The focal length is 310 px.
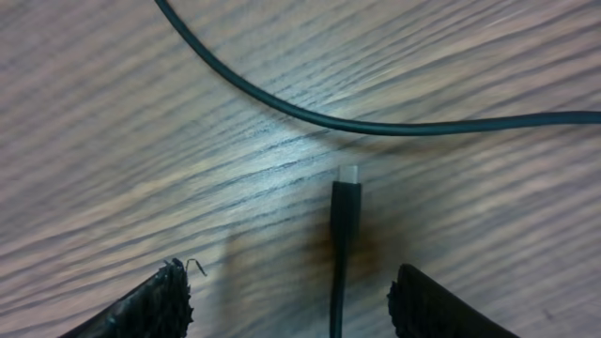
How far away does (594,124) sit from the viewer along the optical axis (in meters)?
0.134

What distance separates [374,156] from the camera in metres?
0.139

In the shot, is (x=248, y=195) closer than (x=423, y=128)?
No

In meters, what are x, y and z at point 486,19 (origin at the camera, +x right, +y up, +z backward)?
(0.089, 0.070, -0.143)

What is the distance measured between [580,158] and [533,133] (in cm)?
2.2

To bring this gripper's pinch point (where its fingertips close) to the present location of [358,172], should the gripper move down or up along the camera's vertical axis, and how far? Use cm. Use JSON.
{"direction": "up", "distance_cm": 3.3}

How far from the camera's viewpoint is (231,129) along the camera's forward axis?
0.470 feet

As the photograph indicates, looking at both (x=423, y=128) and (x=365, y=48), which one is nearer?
(x=423, y=128)

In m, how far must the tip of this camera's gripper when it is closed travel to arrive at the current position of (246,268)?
0.049

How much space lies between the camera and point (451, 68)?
0.141m

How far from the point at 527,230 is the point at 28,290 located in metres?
0.228

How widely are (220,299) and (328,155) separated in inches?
3.19

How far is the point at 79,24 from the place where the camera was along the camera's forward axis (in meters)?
0.152

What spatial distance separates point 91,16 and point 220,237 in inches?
5.07

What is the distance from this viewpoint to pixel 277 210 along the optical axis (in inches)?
5.46

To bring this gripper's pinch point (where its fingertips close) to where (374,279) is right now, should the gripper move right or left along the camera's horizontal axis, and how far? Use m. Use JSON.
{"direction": "right", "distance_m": 0.034}

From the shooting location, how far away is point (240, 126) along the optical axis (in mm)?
143

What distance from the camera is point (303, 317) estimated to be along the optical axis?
134mm

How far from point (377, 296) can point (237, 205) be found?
0.074 m

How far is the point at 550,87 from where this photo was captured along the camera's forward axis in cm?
13.7

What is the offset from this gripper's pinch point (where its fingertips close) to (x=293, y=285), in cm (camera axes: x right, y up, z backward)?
(-0.2, -1.8, -4.1)

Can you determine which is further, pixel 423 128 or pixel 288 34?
pixel 288 34

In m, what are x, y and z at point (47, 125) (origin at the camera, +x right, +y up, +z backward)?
(-0.123, 0.021, -0.148)

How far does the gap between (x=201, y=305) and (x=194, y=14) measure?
13.9 cm

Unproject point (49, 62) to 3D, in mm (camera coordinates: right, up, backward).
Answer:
(-124, 53, -151)
